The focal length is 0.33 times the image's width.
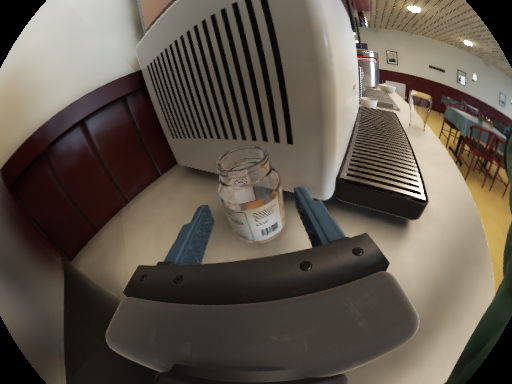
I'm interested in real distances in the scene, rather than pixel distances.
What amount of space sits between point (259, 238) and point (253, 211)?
0.04 metres

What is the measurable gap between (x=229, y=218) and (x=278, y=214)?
0.152ft

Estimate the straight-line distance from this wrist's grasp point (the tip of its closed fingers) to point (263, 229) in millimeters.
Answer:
25

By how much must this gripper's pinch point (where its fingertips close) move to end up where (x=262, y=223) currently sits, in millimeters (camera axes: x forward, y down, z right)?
(-2, 16, 9)

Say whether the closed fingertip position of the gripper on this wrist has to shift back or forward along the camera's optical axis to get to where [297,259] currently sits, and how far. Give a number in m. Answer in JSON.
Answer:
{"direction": "back", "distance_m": 0.094}

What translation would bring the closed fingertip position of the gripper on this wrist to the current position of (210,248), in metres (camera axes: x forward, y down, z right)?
(0.026, 0.050, -0.047)

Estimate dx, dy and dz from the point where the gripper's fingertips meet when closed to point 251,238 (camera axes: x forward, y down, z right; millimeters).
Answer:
(12, 33, -1)

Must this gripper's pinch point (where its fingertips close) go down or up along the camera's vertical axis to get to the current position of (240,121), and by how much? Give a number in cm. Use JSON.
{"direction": "up", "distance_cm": 8.7}

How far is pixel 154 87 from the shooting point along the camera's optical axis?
0.699 feet

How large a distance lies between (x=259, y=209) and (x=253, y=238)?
0.131 feet

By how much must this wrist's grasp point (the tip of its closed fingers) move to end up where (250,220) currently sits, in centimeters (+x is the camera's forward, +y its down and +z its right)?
(-0.6, 1.2, -0.1)

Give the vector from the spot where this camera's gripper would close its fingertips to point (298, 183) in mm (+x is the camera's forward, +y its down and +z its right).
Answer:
(29, -22, 49)

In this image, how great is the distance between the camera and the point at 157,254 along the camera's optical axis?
0.18 m

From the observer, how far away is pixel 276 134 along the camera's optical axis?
0.515ft

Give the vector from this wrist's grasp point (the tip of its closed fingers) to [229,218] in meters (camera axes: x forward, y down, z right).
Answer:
(0.007, 0.013, -0.022)

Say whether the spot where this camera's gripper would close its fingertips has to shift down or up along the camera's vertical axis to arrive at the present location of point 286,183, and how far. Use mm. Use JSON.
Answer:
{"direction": "up", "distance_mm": 22}

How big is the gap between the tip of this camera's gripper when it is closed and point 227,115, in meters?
0.10

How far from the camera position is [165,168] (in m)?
0.36

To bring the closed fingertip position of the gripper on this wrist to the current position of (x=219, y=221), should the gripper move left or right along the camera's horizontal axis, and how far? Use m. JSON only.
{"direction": "left", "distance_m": 0.042}

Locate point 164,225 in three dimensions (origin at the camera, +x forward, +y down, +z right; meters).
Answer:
(0.222, 0.049, -0.133)
